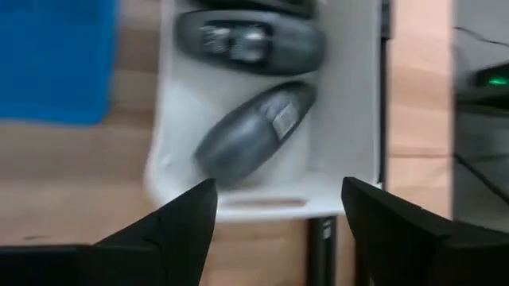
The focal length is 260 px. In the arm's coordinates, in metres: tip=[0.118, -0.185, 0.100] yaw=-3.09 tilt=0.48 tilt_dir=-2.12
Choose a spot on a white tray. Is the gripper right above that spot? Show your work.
White tray: pixel (262, 191)
Where the gripper would land: (242, 172)
Error right in the picture ≈ 0.022 m
Error up in the picture ≈ -0.017 m
Picture right, in the arm's axes = (cos(yaw), sin(yaw)) = (cos(-3.09), sin(-3.09)) = (-0.999, -0.052)
Picture up, in the arm's axes = (-sin(yaw), cos(yaw)) = (0.052, -0.999)
Move = error right × picture right + error up × picture up = 0.022 × (-0.999, -0.052) + (-0.017) × (0.052, -0.999) = (-0.023, 0.016) m
Goal = tip + move = (0.118, -0.185) + (-0.023, 0.016) = (0.095, -0.169) m
Distance to move = √((-0.023)² + 0.016²) = 0.028 m
Lined up (within 0.02 m)? 0.028 ≥ 0.02, so no
